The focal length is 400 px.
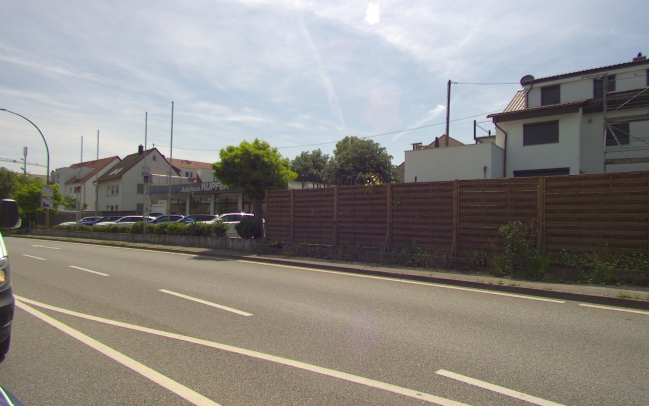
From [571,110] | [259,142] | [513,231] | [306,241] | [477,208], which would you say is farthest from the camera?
[571,110]

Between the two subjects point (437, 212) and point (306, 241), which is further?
point (306, 241)

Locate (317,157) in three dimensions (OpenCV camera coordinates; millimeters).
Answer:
(-1094, -6820, 61410)

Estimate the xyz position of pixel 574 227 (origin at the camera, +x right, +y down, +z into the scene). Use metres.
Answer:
(5.09, 0.49, 8.08)

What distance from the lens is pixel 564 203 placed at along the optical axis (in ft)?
26.9

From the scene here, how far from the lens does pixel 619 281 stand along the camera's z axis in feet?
23.8

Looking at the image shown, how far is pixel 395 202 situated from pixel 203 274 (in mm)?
5243

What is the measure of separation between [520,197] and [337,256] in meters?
5.12

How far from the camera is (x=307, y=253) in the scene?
1240 centimetres

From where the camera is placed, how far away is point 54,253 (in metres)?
17.0

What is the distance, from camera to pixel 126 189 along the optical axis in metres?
57.4

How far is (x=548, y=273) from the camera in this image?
7.93 meters

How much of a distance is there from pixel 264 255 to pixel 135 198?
5162 centimetres

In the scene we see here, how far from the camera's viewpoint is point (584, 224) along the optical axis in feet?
26.1

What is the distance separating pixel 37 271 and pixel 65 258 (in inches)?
160

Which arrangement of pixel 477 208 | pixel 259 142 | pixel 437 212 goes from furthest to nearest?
pixel 259 142 > pixel 437 212 > pixel 477 208

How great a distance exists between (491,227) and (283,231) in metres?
6.84

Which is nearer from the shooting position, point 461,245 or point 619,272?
point 619,272

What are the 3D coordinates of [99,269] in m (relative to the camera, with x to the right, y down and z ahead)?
(-6.40, 1.85, 11.36)

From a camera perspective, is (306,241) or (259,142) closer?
(306,241)

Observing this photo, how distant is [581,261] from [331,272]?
5358mm

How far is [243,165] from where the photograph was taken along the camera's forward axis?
1497cm

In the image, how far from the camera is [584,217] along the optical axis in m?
7.98
